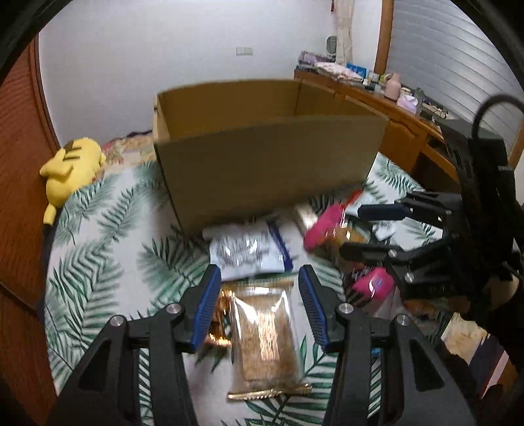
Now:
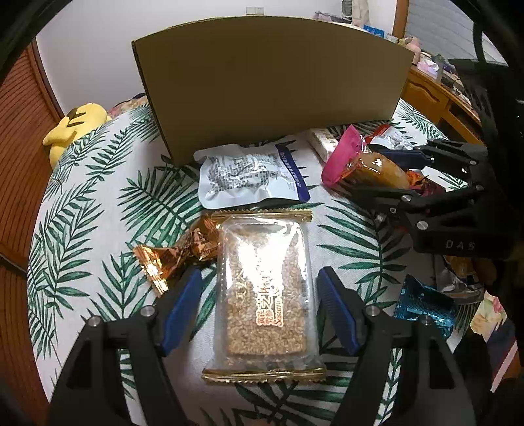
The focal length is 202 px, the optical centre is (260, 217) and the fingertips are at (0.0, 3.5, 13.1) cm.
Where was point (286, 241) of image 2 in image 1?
[276, 303]
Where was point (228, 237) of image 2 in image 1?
[236, 303]
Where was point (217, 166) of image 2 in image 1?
[223, 245]
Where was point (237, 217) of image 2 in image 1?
[241, 289]
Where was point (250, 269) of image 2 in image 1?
[254, 324]
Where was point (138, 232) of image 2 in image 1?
[161, 293]
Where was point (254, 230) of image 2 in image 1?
[254, 298]
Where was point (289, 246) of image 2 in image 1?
[279, 306]
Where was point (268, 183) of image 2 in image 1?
[261, 259]
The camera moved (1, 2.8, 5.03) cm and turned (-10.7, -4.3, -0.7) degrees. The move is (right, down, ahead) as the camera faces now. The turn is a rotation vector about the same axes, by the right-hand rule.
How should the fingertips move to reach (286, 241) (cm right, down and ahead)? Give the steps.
Same point in image 1: (276, 303)
Lens distortion: too large to triangulate
Depth ≈ 11.7 cm
Right of the camera = (x − centre x) × depth / focal length = (286 − 260) × 11.7 / 202 = 1.5 cm
Down from the camera = (y − centre y) × depth / focal length = (241 − 217) × 11.7 / 202 = 1.4 cm
From the fingertips = (right, down, depth) − fingertips = (1.5, 1.4, 11.7) − (0.0, 3.5, 13.1) = (1.5, -2.1, -1.4) cm
Is that point where the fingertips would close? no
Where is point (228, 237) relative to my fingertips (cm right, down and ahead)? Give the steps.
Same point in image 1: (236, 303)
Lens distortion: too large to triangulate
Depth ≈ 11.8 cm
Right of the camera = (x − centre x) × depth / focal length = (228 − 260) × 11.8 / 202 = -1.9 cm
Down from the camera = (y − centre y) × depth / focal length = (237 − 217) × 11.8 / 202 = 1.2 cm
From the fingertips = (right, down, depth) − fingertips = (-1.9, 1.2, 11.8) − (0.0, 3.5, 13.1) = (-1.9, -2.3, -1.3) cm
Is that point where the fingertips would close? no
